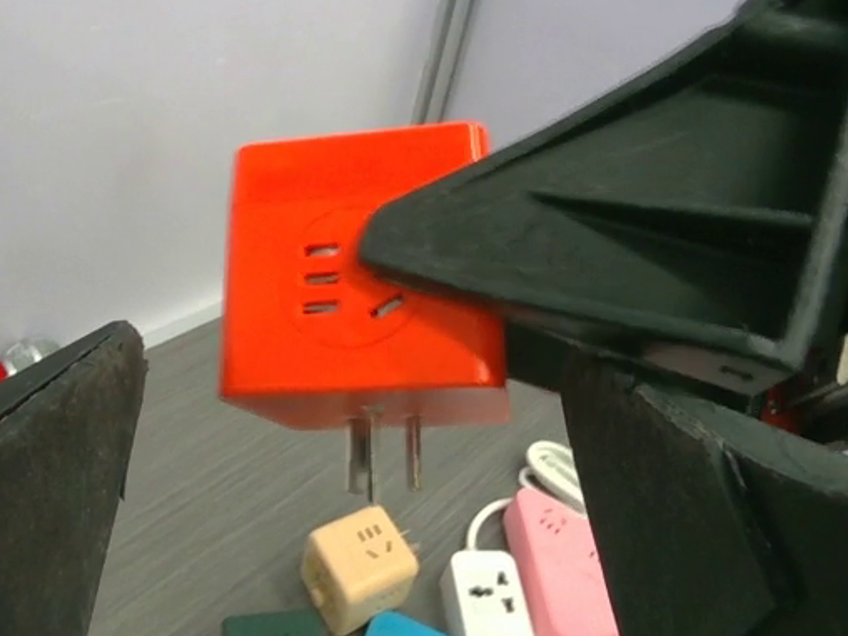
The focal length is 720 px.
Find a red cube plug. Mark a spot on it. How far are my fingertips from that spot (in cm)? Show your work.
Where the fingertips would meet: pixel (354, 356), depth ~ 14.9 cm
Red cube plug: pixel (356, 284), depth ~ 14.7 cm
Forward = object depth - fingertip depth = 14.7 - 14.9 = -0.2 cm
Right of the fingertips ~ 0.0 cm
Down from the fingertips ~ -1.5 cm
Total distance = sqrt(forward**2 + right**2 + down**2) = sqrt((-0.2)**2 + 0.0**2 + (-1.5)**2) = 1.5 cm
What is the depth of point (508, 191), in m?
0.137
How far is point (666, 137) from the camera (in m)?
0.131
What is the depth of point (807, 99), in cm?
12.6
